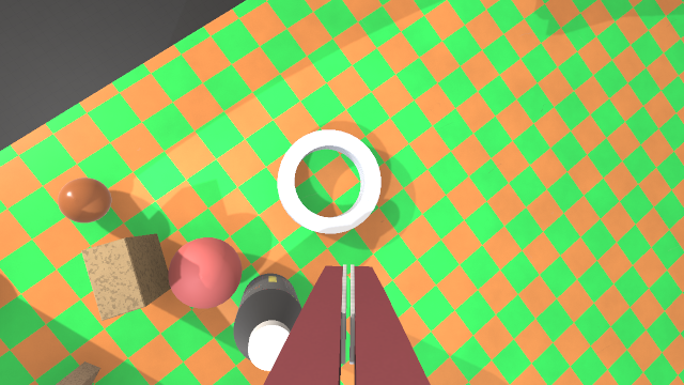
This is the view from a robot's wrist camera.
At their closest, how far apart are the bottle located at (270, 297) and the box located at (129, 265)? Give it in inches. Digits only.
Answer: 2.8
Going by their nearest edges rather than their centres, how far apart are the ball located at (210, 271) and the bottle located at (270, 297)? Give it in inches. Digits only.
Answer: 0.3
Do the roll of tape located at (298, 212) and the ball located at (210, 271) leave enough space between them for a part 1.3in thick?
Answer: yes
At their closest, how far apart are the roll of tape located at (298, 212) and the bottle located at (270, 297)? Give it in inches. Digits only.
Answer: 2.2
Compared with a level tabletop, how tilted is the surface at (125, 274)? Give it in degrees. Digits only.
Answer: 0
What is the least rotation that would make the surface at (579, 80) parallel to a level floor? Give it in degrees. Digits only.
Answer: 0
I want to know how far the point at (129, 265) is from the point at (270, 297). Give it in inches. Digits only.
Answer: 4.5
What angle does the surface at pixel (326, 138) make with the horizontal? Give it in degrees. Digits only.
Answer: 0
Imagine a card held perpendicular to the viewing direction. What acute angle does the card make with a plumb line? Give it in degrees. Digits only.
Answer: 79
